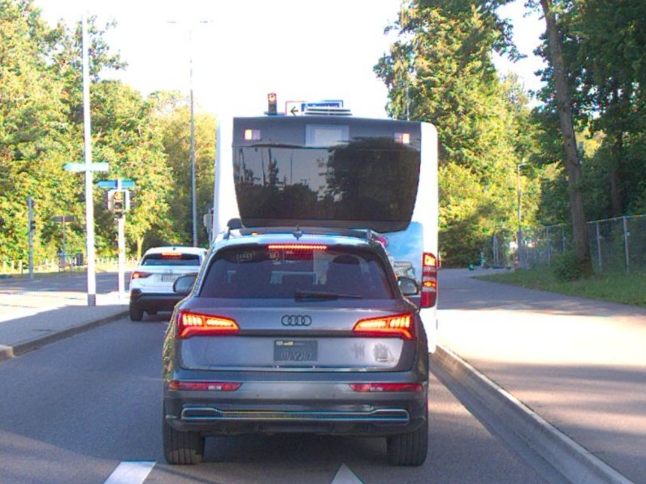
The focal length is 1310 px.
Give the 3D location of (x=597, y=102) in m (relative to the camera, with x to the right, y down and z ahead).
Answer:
(11.50, -5.55, 54.77)

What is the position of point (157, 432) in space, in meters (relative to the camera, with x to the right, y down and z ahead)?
(-1.36, 1.49, 10.79)

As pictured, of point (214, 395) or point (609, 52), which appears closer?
point (214, 395)

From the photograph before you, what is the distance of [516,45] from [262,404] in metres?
39.2

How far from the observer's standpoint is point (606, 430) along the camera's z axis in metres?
9.68

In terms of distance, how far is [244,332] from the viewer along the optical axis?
28.5ft

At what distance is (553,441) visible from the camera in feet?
32.2

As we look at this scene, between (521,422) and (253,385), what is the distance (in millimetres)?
3458

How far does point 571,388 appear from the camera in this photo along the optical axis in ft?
40.5

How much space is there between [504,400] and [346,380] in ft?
14.0

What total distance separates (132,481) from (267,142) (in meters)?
6.46

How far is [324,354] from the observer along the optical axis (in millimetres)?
8729

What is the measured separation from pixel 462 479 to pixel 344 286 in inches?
57.4

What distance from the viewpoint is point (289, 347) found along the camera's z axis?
8.69 metres

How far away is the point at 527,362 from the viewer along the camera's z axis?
49.6ft

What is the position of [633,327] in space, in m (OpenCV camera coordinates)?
(4.82, 1.27, 20.32)

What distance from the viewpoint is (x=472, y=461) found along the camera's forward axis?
9.52 meters

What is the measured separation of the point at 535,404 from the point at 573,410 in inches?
20.5

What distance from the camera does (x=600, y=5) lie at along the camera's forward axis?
4661 cm
